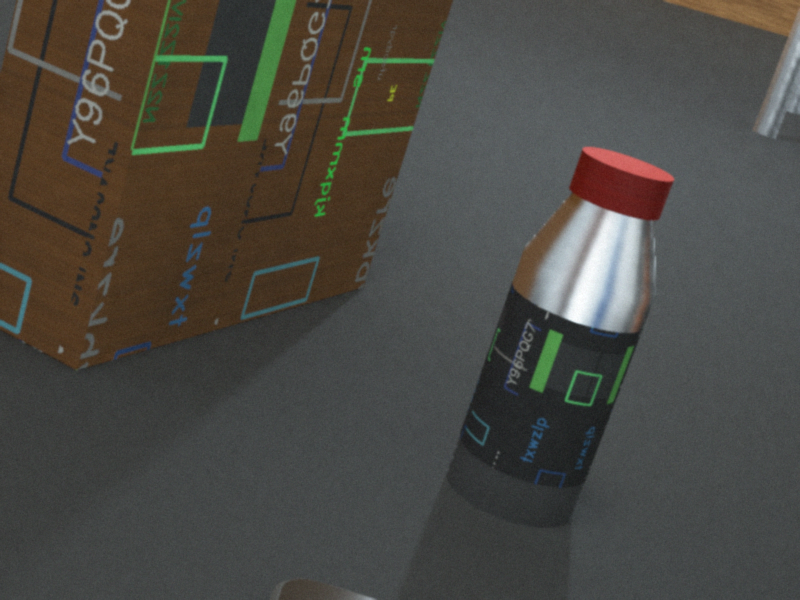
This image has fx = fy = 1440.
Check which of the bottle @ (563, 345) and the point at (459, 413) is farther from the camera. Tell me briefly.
The point at (459, 413), it's more distant.

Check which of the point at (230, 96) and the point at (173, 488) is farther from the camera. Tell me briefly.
The point at (230, 96), it's more distant.

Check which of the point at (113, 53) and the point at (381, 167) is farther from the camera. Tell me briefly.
The point at (381, 167), it's more distant.

